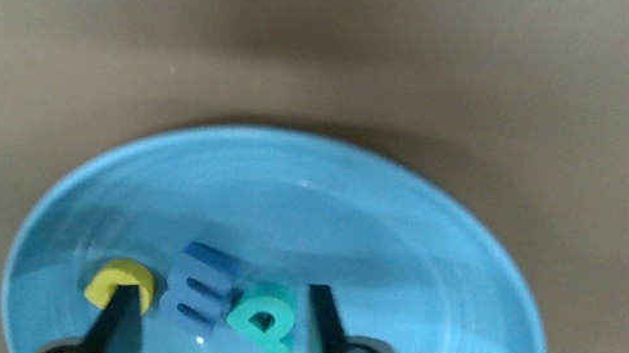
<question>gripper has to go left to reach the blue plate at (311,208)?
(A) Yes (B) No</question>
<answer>(B) No</answer>
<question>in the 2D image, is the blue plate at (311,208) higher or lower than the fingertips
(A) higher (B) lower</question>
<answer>(A) higher</answer>
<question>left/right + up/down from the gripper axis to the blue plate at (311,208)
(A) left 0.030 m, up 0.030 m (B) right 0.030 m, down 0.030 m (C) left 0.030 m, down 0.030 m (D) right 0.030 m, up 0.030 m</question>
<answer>(D) right 0.030 m, up 0.030 m</answer>
